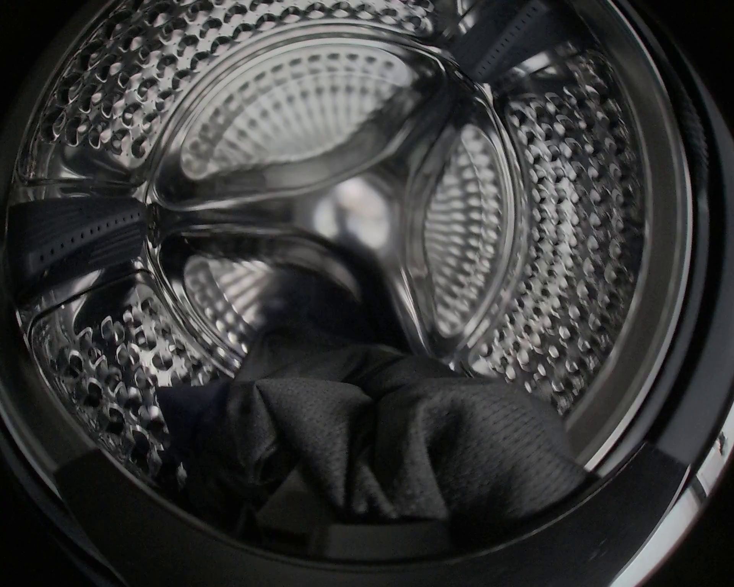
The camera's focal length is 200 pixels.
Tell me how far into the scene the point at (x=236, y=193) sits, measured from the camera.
About 15.6cm.
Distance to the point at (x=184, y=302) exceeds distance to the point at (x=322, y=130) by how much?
About 3.6cm.
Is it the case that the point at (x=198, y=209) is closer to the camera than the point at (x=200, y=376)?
Yes.
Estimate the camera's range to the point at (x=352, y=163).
About 15.2cm.
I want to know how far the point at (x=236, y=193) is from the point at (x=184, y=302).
About 14.0cm.
